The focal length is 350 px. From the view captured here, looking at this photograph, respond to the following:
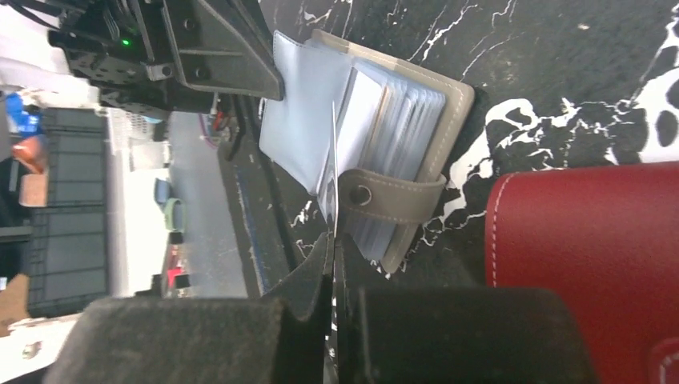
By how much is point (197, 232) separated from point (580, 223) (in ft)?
2.172

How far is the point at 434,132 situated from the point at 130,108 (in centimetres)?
38.6

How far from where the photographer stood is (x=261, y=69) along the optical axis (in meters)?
0.198

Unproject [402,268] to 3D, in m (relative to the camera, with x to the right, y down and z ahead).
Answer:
(0.035, 0.041, 0.194)

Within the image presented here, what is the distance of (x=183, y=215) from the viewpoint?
78.2cm

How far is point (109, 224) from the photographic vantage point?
7.018 ft

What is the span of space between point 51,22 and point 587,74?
36.8cm

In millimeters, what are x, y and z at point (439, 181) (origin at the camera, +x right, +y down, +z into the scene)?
(46, -7, 161)

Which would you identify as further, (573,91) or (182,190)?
(182,190)

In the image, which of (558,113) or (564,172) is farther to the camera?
(558,113)

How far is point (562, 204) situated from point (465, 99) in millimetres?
70

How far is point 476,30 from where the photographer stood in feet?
0.493

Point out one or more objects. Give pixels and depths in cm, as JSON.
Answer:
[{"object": "red wallet", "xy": [584, 256], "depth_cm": 9.0}]

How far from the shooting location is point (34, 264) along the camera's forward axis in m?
1.873

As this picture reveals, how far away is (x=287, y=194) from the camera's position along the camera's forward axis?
320 mm

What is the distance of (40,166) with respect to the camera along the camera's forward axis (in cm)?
213.4

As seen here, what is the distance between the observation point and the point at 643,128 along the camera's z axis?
0.342 feet

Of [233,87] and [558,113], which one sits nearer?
[558,113]
